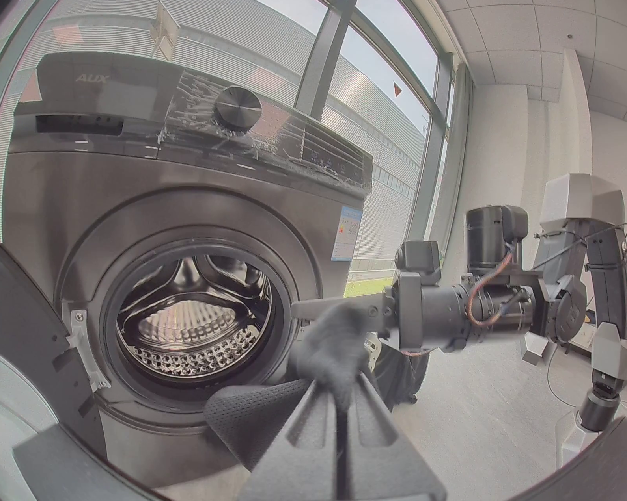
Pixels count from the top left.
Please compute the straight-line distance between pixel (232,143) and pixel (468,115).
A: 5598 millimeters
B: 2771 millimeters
B
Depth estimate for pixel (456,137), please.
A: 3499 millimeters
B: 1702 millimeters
B
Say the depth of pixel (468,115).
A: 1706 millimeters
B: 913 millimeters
A
